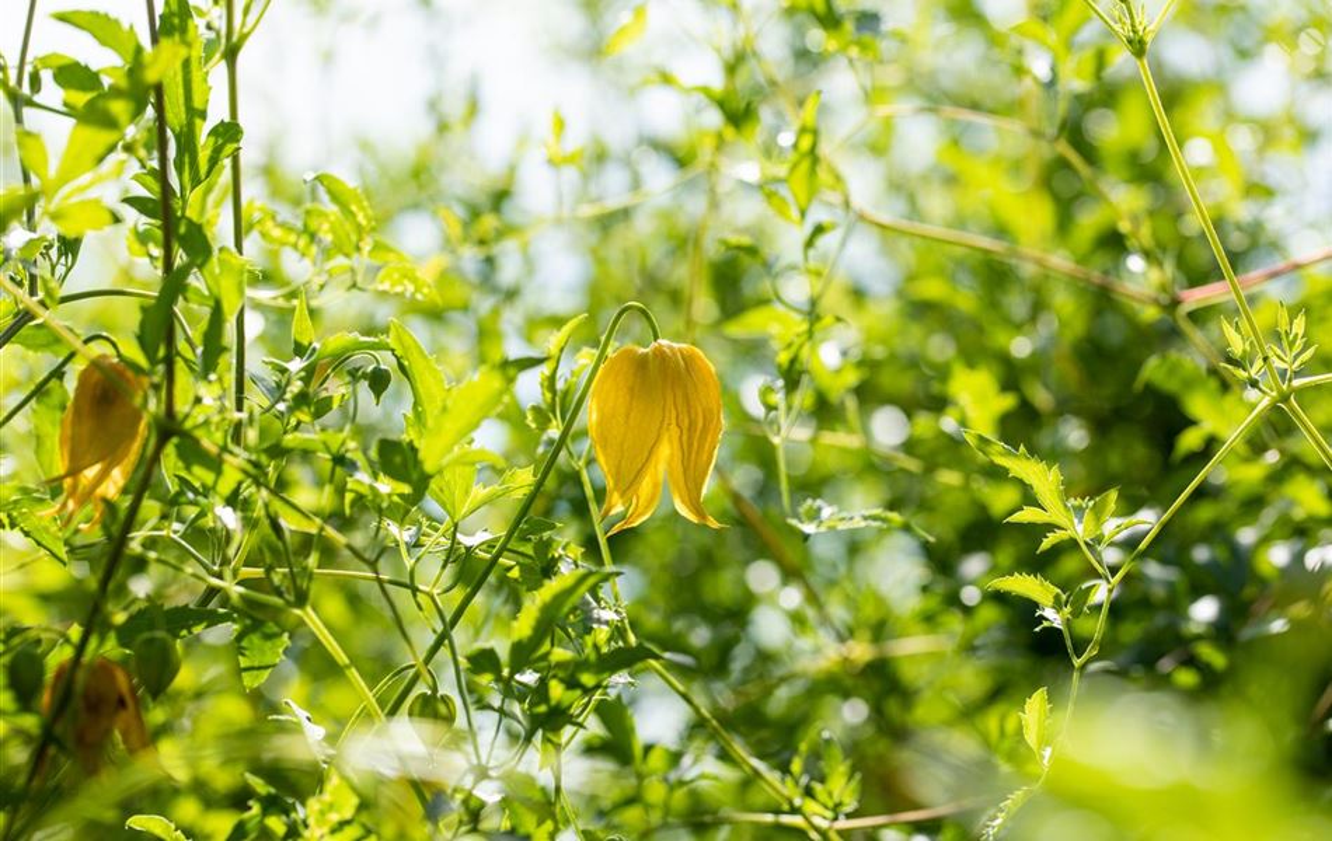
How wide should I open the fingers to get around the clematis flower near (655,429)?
0.028m
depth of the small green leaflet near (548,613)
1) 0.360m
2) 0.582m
1
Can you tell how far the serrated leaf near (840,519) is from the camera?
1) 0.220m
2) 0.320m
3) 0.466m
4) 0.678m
3
